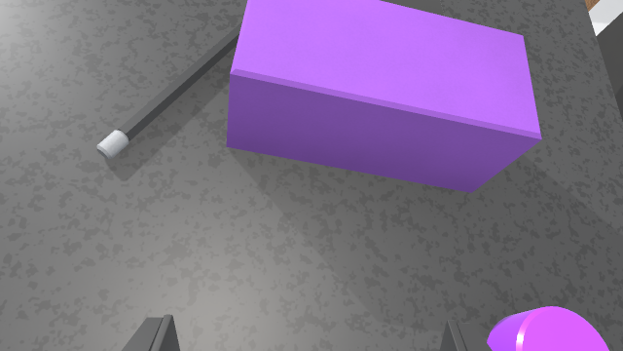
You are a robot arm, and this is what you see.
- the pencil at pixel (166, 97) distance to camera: 17cm
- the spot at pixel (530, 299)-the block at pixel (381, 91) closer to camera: the block at pixel (381, 91)
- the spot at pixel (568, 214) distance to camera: 20cm
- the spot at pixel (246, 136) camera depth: 17cm
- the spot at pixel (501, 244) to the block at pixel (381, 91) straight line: 9cm
